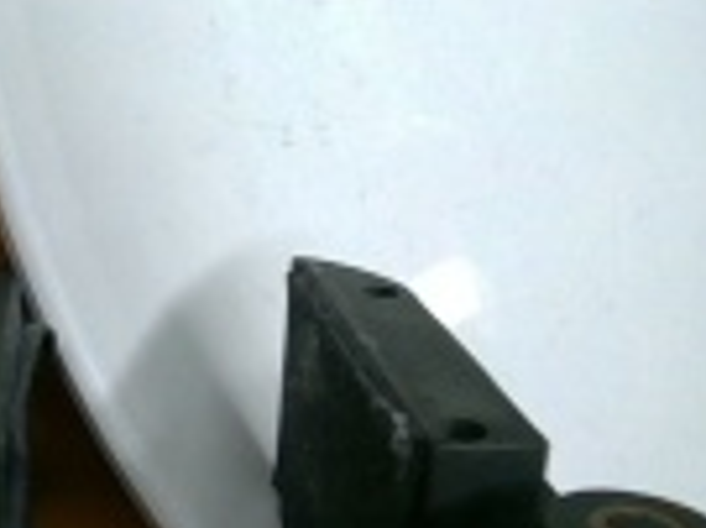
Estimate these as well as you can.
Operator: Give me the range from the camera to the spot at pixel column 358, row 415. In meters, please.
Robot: Approximately 0.087 meters.
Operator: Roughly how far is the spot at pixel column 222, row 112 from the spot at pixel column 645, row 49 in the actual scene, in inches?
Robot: Approximately 2.7 inches.
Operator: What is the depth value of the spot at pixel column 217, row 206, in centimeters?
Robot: Approximately 11.7 centimeters.
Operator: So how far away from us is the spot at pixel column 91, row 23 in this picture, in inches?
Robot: Approximately 4.3 inches.
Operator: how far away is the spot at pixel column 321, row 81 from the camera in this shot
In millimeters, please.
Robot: Approximately 132 millimeters.
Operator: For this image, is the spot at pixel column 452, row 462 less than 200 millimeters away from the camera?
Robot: Yes.
